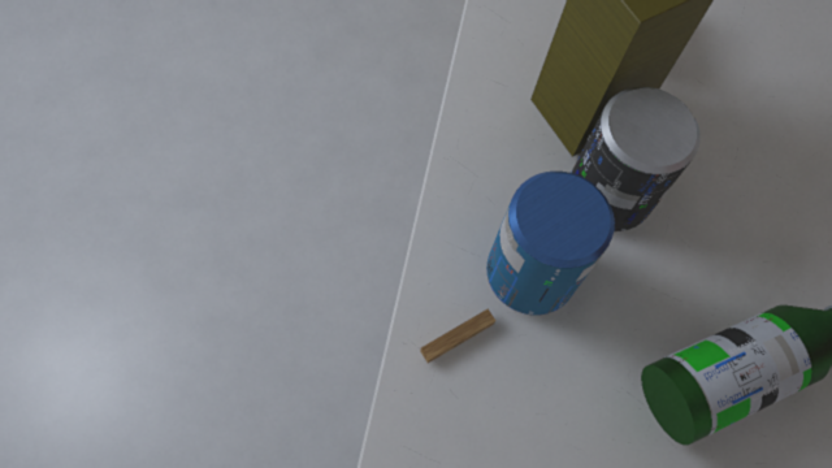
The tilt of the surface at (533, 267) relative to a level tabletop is 90 degrees.
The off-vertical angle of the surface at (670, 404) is 0 degrees.
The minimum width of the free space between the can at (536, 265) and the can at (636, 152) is 0.03 meters.
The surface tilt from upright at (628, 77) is 0 degrees.
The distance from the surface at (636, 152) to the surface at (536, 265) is 0.11 meters.
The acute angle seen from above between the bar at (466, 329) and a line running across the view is 32 degrees.
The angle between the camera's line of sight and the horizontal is 66 degrees.
